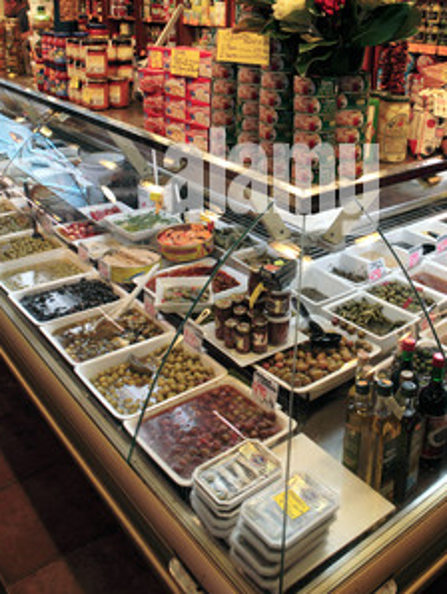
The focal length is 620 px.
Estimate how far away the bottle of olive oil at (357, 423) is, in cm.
173.6
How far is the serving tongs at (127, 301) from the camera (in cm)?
259.8
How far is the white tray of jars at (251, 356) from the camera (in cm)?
211.1
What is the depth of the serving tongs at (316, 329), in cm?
212.9
